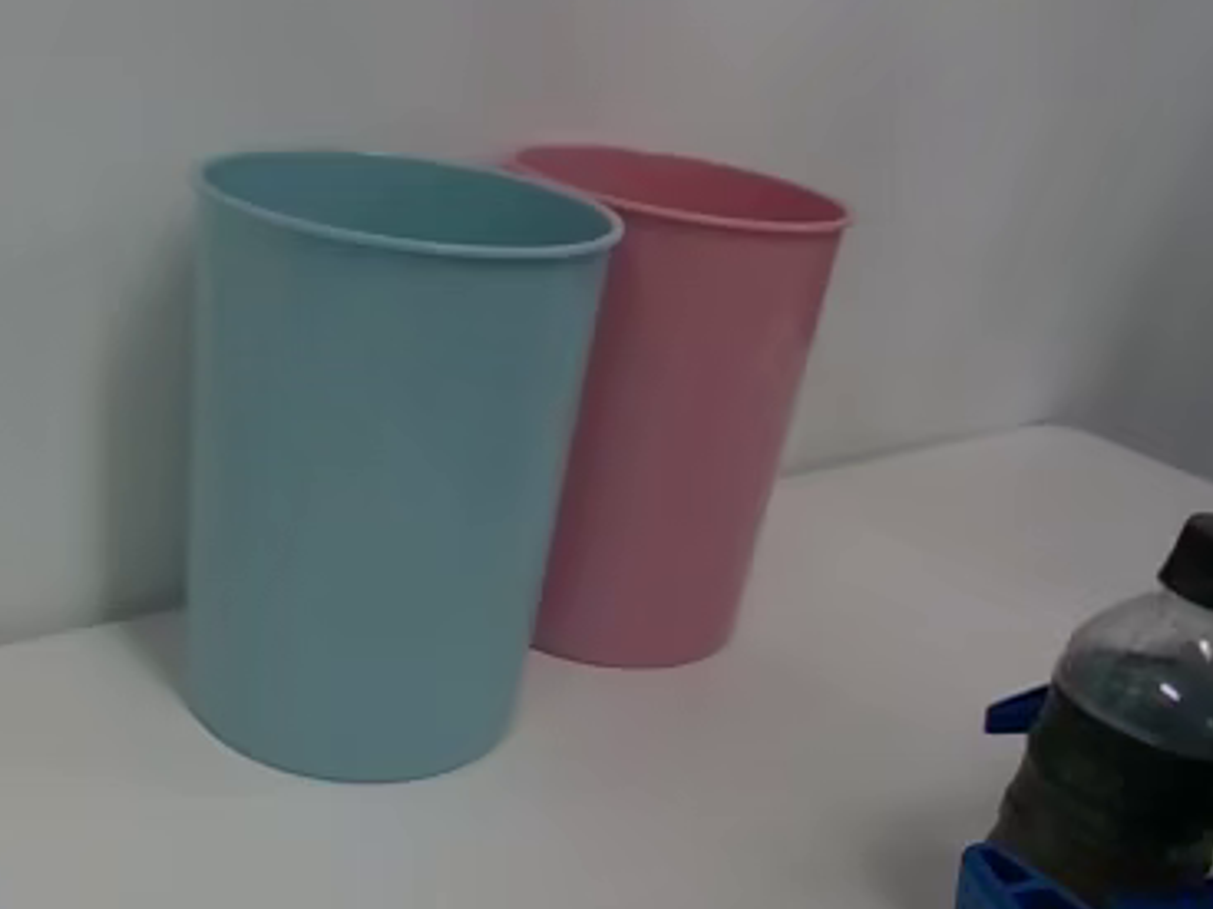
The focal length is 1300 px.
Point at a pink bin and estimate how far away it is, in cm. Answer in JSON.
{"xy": [669, 411], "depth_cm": 55.2}
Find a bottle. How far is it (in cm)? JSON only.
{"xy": [1155, 738], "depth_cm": 41.3}
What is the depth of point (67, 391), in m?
0.51
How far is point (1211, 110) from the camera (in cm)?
101.6
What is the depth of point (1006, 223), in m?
0.91
